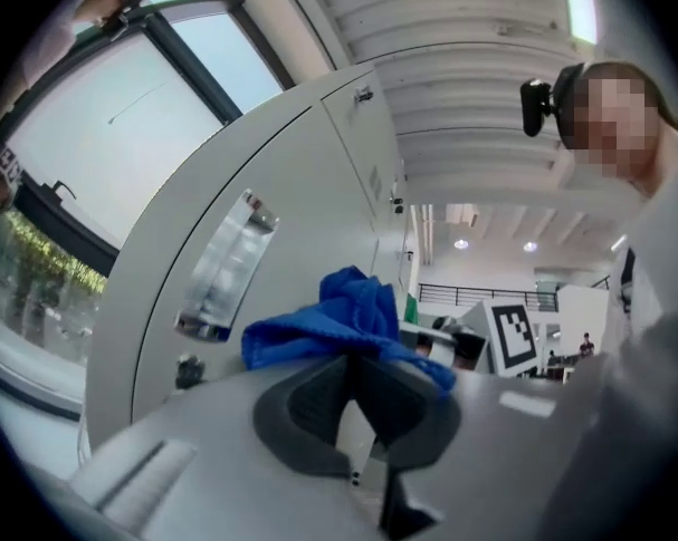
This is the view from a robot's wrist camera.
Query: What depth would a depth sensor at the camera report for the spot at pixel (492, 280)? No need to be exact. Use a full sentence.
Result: The distance between the lens and the spot at pixel (492, 280) is 4609mm.
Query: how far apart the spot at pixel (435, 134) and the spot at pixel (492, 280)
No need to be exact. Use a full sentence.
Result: The Euclidean distance from the spot at pixel (435, 134) to the spot at pixel (492, 280) measures 5846mm.
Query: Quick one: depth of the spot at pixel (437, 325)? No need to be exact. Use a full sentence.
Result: The distance from the camera to the spot at pixel (437, 325) is 172mm.
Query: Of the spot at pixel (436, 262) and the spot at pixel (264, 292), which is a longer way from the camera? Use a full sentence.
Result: As for the spot at pixel (436, 262) and the spot at pixel (264, 292), the farther away is the spot at pixel (436, 262).
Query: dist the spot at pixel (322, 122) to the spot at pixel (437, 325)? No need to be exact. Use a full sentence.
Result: The direct distance between the spot at pixel (322, 122) and the spot at pixel (437, 325) works out to 290mm.
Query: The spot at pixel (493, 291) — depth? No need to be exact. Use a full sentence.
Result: The camera sees the spot at pixel (493, 291) at a depth of 4640mm.
